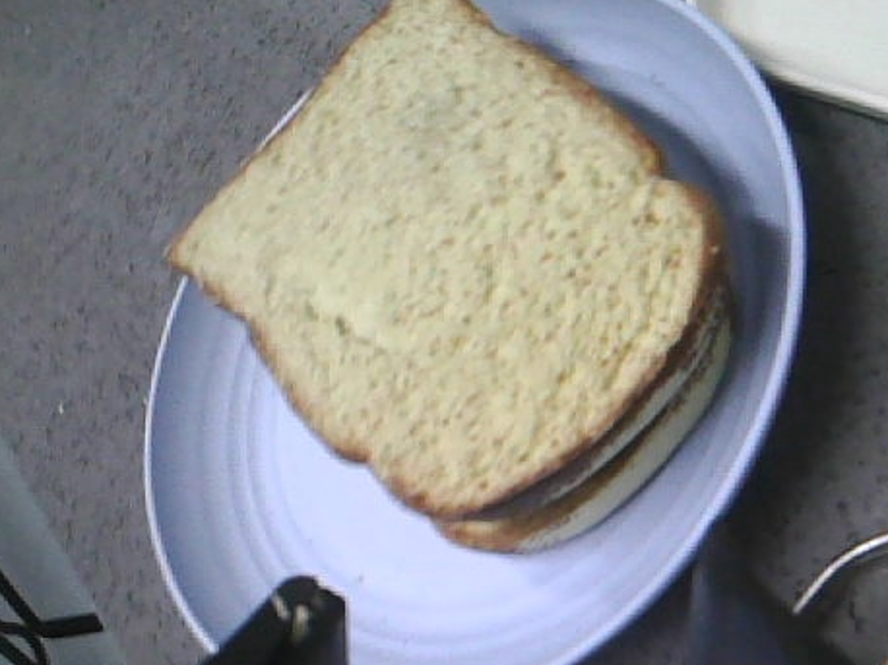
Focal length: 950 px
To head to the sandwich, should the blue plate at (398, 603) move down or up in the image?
up
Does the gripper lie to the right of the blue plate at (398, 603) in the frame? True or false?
true
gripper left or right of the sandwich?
right
